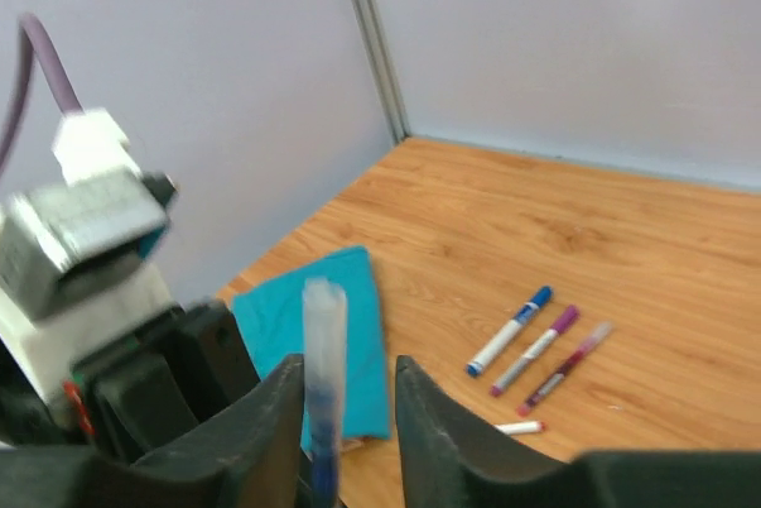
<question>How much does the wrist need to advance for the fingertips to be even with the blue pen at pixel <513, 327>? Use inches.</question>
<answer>9.7 inches</answer>
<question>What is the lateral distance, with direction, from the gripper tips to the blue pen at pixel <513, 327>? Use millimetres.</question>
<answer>right: 182 millimetres</answer>
